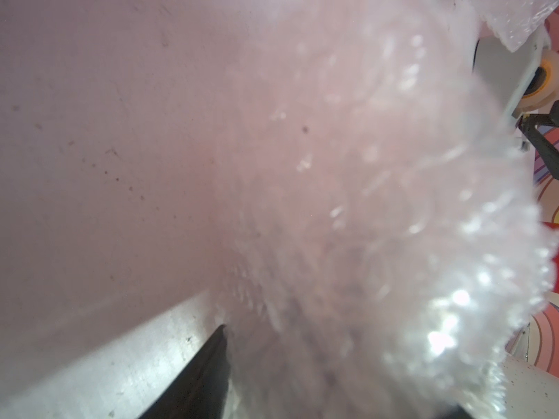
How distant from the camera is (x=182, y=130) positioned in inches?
3.89

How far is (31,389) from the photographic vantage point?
0.090m

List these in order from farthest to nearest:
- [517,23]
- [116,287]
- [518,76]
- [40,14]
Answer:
[518,76] → [517,23] → [116,287] → [40,14]

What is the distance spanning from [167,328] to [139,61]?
101 mm

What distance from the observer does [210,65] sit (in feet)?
0.329

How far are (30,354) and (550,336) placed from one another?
83.3 cm

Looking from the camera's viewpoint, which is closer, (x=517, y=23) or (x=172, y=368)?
(x=172, y=368)

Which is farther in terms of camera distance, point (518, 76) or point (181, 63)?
point (518, 76)

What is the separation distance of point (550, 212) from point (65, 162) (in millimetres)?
698

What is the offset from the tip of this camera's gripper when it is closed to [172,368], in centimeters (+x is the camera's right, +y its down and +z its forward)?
(-5.7, 1.8, 1.6)

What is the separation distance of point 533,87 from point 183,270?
1.069ft

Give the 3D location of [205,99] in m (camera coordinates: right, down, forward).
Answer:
(-0.030, -0.043, 0.101)

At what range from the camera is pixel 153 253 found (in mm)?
101

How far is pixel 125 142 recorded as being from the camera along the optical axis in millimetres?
90

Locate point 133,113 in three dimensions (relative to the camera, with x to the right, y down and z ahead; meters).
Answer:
(-0.053, -0.033, 0.090)

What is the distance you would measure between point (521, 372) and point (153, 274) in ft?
1.290

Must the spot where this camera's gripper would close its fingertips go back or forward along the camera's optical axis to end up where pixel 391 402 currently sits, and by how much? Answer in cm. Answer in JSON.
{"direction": "back", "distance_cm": 2.6}

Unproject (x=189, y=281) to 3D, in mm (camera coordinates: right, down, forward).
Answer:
(-40, 31, 111)

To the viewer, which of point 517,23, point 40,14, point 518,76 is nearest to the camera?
point 40,14

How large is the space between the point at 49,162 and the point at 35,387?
0.073 m

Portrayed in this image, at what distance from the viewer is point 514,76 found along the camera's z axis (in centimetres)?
19.8

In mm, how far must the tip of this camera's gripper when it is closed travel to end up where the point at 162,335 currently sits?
61

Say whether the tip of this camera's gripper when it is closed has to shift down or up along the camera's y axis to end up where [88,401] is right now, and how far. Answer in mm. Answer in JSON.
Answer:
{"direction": "down", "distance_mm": 20}

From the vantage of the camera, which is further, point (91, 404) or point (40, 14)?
point (91, 404)

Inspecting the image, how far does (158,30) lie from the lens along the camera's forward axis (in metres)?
0.091

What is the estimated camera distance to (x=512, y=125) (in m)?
0.219

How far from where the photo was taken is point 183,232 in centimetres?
10.6
